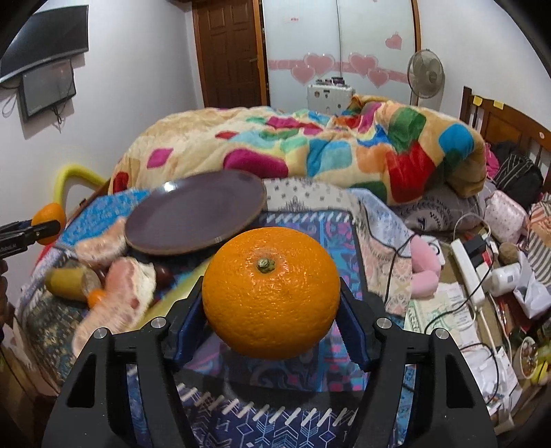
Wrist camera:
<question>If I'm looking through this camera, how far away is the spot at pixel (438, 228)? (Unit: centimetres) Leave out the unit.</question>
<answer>44.4</answer>
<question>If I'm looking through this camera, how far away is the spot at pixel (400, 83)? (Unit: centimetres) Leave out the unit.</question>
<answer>135.8</answer>
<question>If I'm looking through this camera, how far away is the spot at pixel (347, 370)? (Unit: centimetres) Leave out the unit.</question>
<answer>11.4</answer>
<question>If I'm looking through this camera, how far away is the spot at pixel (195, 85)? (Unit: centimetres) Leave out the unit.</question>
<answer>218.9</answer>
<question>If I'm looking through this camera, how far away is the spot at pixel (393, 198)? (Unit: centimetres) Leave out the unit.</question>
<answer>44.4</answer>
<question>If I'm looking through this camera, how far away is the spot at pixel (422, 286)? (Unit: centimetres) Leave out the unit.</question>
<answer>30.9</answer>
